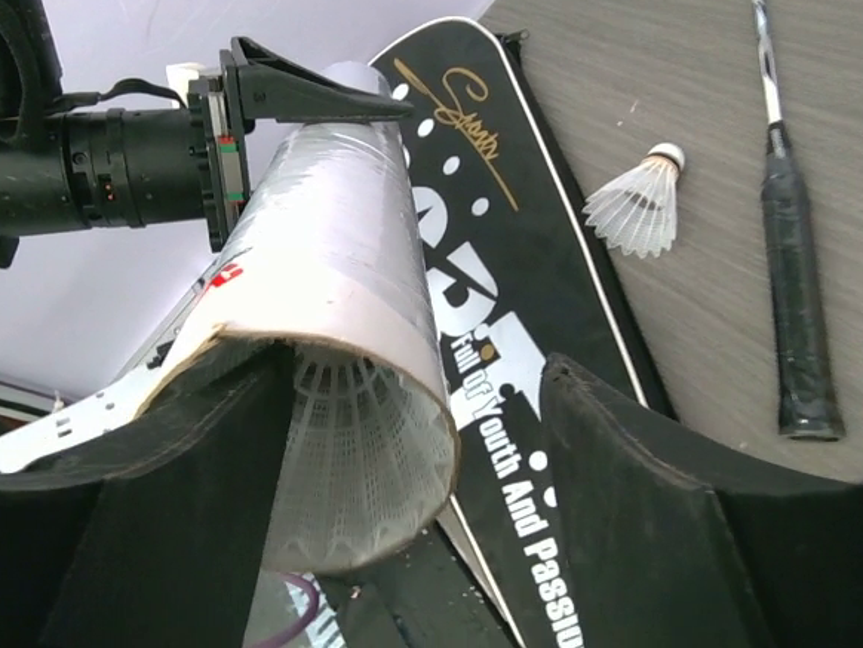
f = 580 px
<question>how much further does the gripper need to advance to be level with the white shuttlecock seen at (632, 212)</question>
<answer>Approximately 21.3 centimetres</answer>
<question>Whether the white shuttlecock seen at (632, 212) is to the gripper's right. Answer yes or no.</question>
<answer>Yes</answer>
